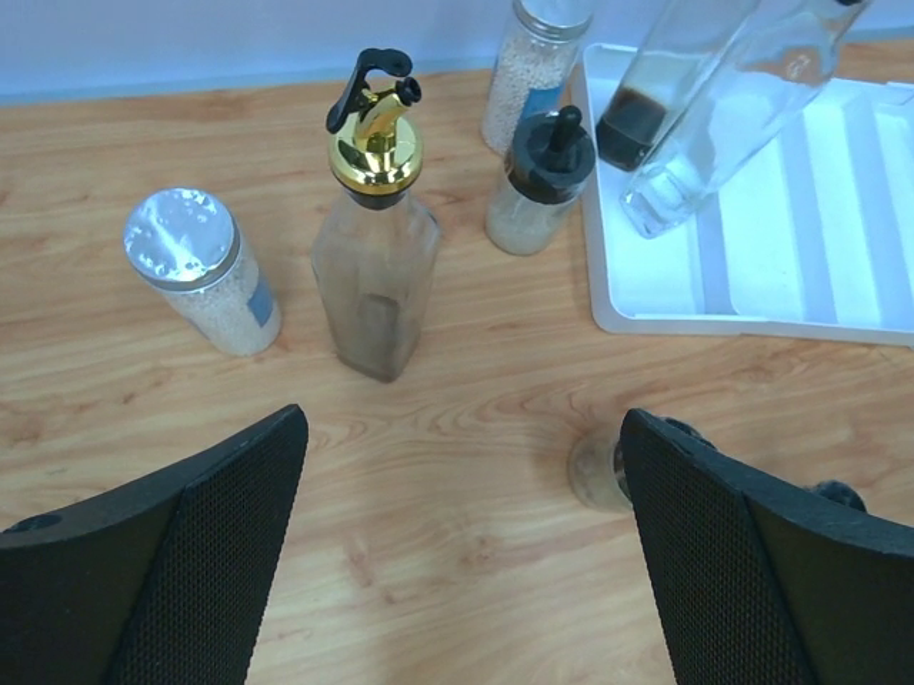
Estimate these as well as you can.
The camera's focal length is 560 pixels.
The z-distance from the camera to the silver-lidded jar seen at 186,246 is 29.5 cm.
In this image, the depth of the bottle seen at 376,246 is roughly 24.7 cm.
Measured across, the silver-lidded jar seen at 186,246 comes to 5.9 cm.
